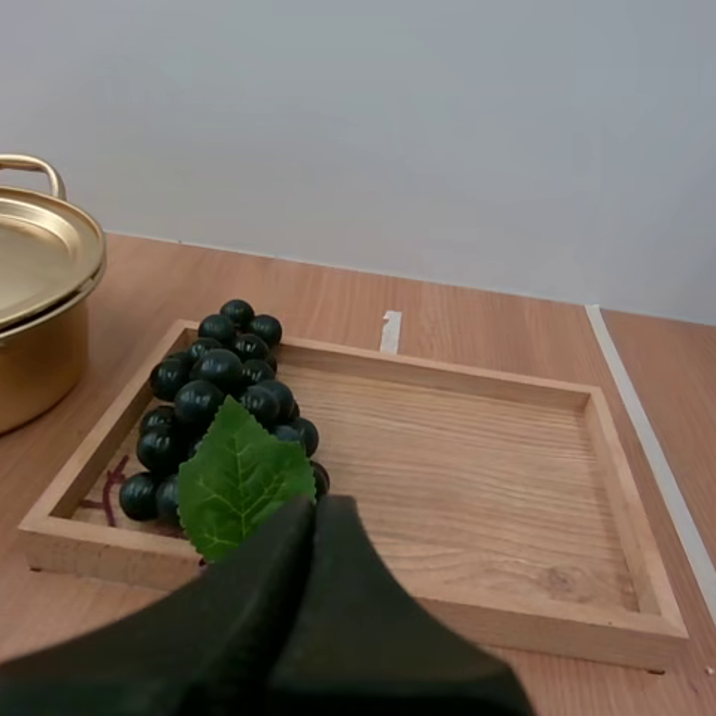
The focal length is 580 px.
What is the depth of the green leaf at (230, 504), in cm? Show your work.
True size ≈ 5.0 cm
Opposite edges: (198, 553), (276, 438)
Size in pixels = √((276 - 198)² + (553 - 438)²) = 139 px
Distance from the camera = focal length · true size / size in pixels = 580 · 5.0 / 139 = 20.9 cm
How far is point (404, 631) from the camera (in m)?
0.064
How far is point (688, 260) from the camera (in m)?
0.460
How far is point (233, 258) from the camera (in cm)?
47.8
